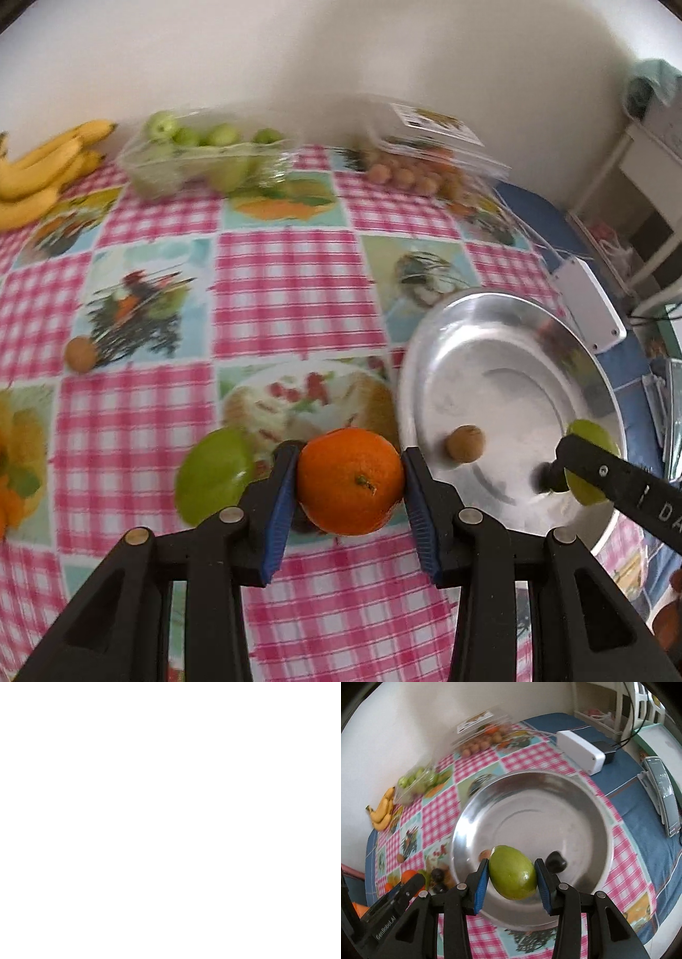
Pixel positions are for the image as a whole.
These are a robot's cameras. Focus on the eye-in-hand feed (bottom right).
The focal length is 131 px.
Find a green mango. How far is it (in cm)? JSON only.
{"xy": [512, 881], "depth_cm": 9.4}
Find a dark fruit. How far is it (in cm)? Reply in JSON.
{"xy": [556, 862], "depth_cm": 14.9}
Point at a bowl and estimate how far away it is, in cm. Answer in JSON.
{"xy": [533, 793], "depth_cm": 21.3}
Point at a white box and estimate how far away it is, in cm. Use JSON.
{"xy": [579, 749], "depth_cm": 18.6}
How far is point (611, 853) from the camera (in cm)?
12.0
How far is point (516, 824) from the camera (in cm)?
20.6
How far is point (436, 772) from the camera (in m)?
0.313
